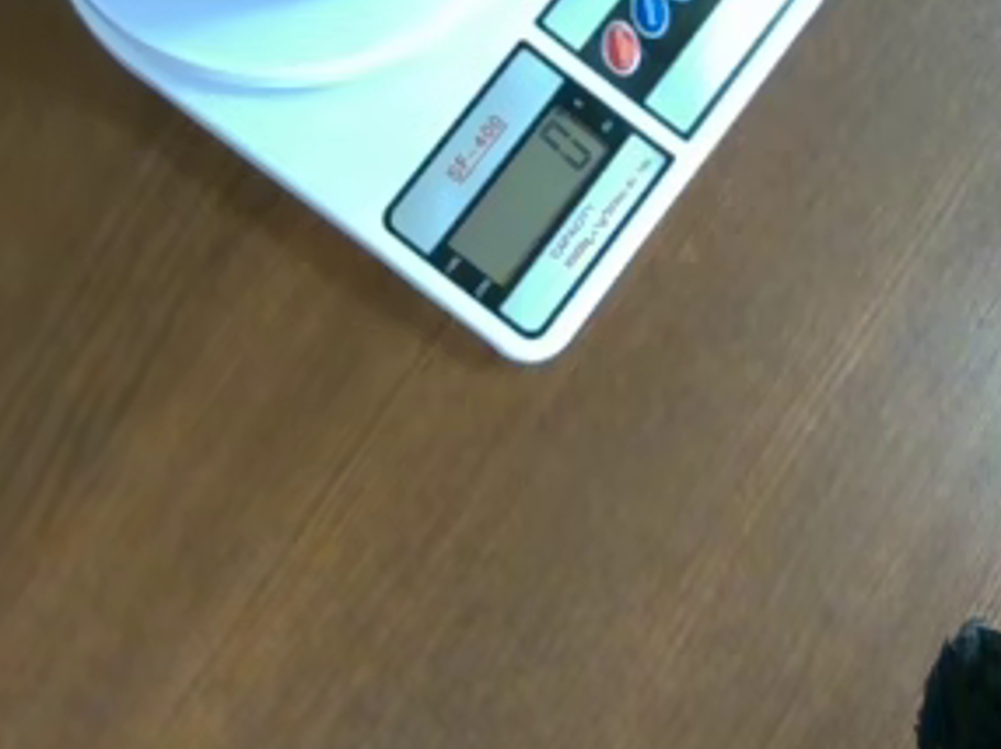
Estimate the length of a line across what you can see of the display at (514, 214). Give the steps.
Actual size ≈ 5.1 cm
Opposite edges: (478, 264), (583, 124)
Apparent size = √((583 − 478)² + (264 − 124)²) = 175 px
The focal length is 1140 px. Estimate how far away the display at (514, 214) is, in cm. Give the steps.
Depth = focal length × actual size / apparent size = 1140 × 5.1 / 175 = 33.2 cm
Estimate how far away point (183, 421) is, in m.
0.330
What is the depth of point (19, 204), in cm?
34.4
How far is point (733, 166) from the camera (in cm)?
34.1
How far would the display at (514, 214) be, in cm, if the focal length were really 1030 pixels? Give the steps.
Depth = focal length × actual size / apparent size = 1030 × 5.1 / 175 = 30.0 cm
